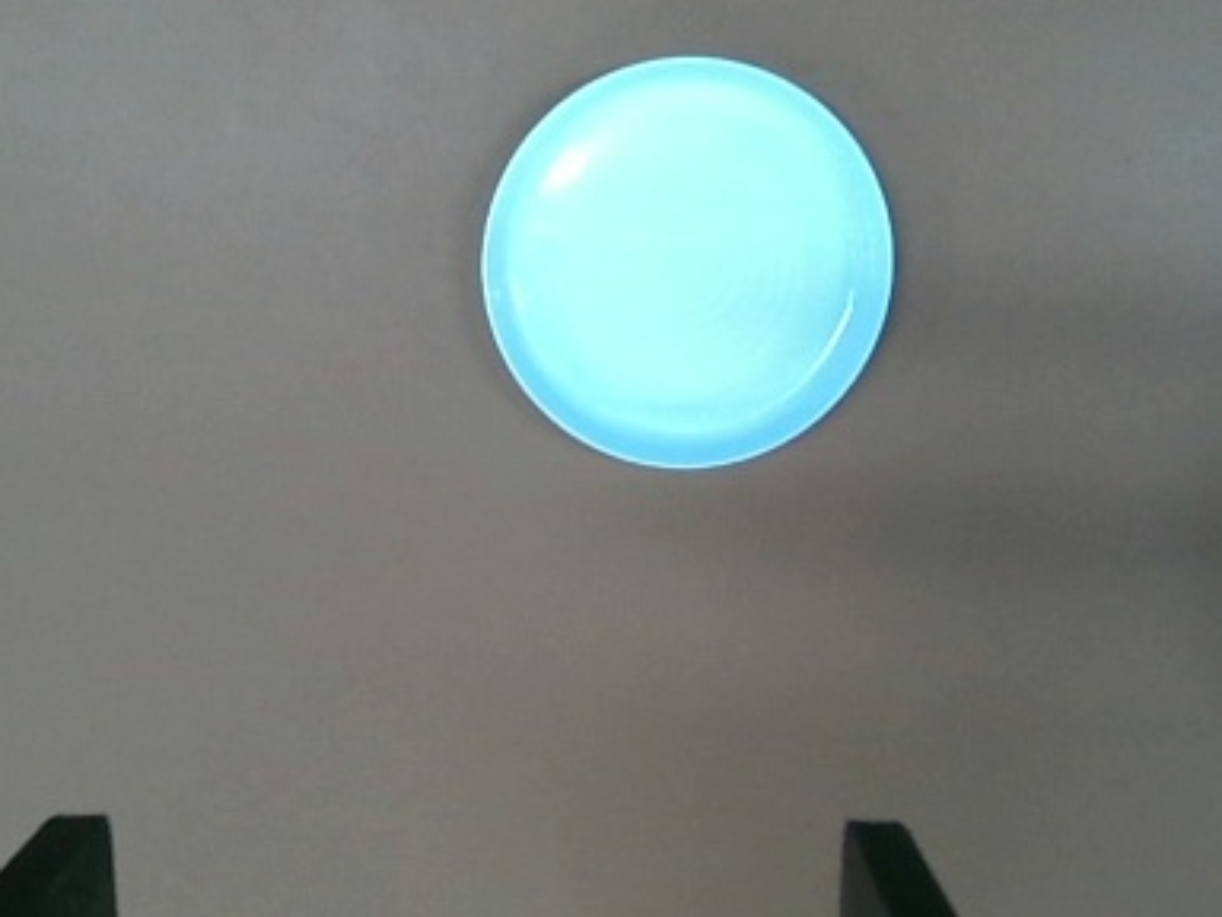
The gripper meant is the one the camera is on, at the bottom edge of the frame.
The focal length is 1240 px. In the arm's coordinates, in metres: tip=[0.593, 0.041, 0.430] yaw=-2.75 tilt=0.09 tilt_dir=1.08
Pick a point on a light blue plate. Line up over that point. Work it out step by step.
Light blue plate: pixel (688, 253)
Going straight down, the gripper lands at: (595, 426)
Offset right in the image ~ 0.044 m
Offset up in the image ~ 0.080 m
Image right, in the arm's axes = (cos(yaw), sin(yaw)) = (cos(-2.75), sin(-2.75)) = (-0.924, -0.382)
Image up, in the arm's axes = (-sin(yaw), cos(yaw)) = (0.382, -0.924)
Move = offset right * image right + offset up * image up = 0.044 * (-0.924, -0.382) + 0.080 * (0.382, -0.924) = (-0.010, -0.091) m
Goal = tip + move = (0.593, 0.041) + (-0.010, -0.091) = (0.583, -0.050) m
Length of the move = sqrt((-0.010)**2 + (-0.091)**2) = 0.092 m
Lined up to begin with (within 0.02 m)? 0.092 >= 0.02, so no
